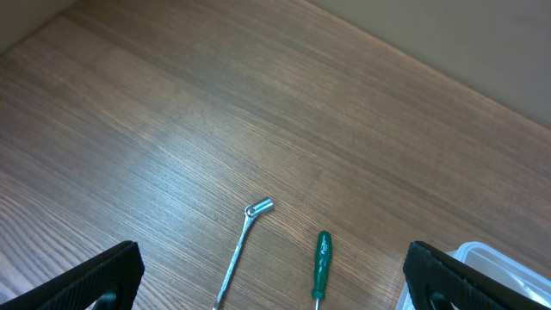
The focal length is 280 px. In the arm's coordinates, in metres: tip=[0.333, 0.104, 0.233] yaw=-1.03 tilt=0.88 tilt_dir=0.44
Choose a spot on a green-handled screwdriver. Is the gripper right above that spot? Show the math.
Green-handled screwdriver: at (324, 250)
Going straight down, the gripper lands at: (249, 271)
Error right in the image ≈ 0.086 m
Error up in the image ≈ 0.023 m
Image right, in the arm's axes = (cos(yaw), sin(yaw)) = (cos(-1.03), sin(-1.03)) = (0.515, -0.857)
Image up, in the arm's axes = (-sin(yaw), cos(yaw)) = (0.857, 0.515)
Move = error right × image right + error up × image up = 0.086 × (0.515, -0.857) + 0.023 × (0.857, 0.515) = (0.064, -0.062) m
Goal = tip + move = (0.333, 0.104) + (0.064, -0.062) = (0.397, 0.042) m
Distance to move = √(0.064² + (-0.062)²) = 0.089 m
Lined up (within 0.02 m)? 0.089 ≥ 0.02, so no
